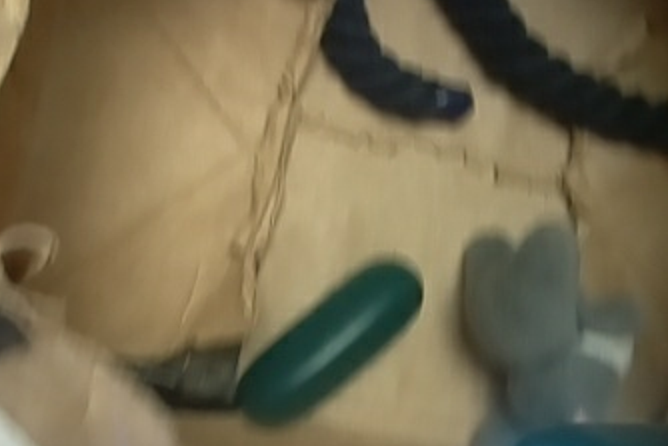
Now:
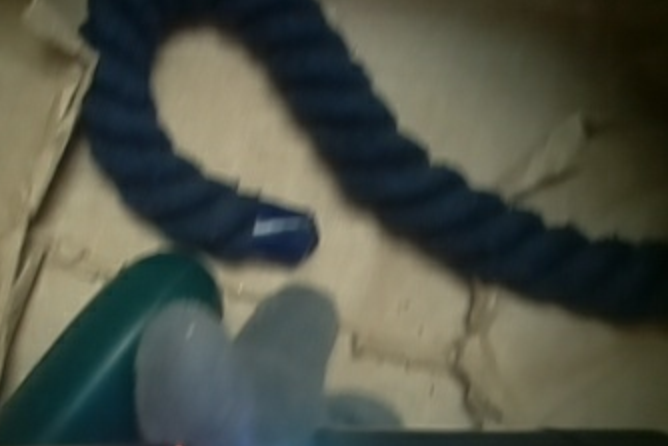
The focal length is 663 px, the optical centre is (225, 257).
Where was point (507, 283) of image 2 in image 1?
[595, 130]
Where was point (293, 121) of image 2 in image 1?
[450, 25]
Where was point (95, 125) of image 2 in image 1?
[333, 33]
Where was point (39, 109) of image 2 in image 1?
[294, 23]
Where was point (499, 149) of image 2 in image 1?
[589, 42]
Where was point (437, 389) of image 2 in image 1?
[549, 199]
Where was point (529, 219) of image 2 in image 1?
[611, 91]
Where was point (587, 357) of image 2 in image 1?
[646, 177]
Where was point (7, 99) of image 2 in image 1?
[269, 18]
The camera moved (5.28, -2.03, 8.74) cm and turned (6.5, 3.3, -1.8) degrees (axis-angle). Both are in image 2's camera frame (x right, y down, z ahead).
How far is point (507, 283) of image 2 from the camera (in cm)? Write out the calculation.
Same point in image 1: (595, 130)
Lens distortion: too large to triangulate
Estimated depth ~ 14.0 cm
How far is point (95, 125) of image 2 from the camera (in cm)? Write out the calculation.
Same point in image 1: (333, 33)
Lens distortion: small
With the camera's turn undone = (333, 33) rotated by (-6.5, -3.3, 1.8) degrees = (297, 118)
Shift in x = 297 - 95 = 202 px
Pixels from centre = 297 - 225 = 72 px
Depth = (focal length * move right - pixels from centre * move ahead) / shift = (663 * 5.28 - 72 * 8.74) / 202 = (3500.64 - 629.28) / 202 = 2871.36 / 202 = 14.2 cm
